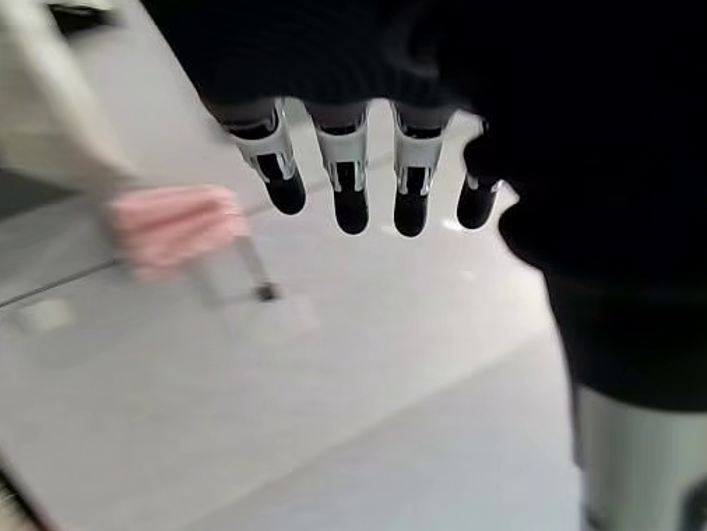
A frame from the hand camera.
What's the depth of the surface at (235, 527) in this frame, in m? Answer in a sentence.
I'd say 1.12 m.
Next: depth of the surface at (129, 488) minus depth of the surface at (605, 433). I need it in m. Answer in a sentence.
The gap is 1.22 m.
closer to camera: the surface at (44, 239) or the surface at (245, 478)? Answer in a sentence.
The surface at (44, 239) is closer to the camera.
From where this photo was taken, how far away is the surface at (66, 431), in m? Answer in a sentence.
It's roughly 1.21 m from the lens.
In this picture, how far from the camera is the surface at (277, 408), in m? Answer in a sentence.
The camera is 1.35 m from the surface at (277, 408).
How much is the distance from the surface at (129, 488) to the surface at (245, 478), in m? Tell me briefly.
Just about 0.33 m.
